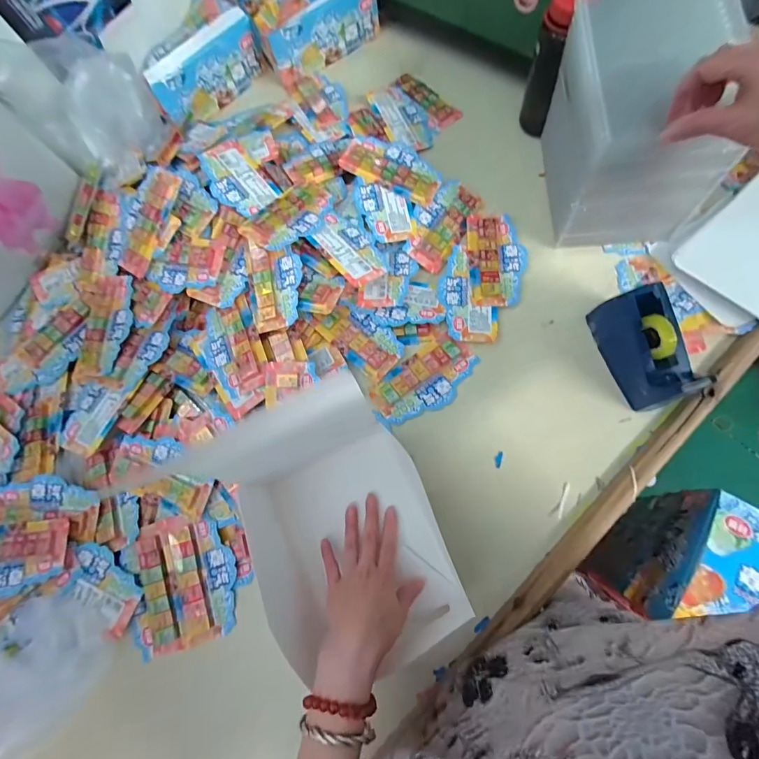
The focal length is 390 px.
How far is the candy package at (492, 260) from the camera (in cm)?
54.4
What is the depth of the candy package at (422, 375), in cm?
51.8
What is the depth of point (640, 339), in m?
0.43
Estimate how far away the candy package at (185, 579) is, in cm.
46.2
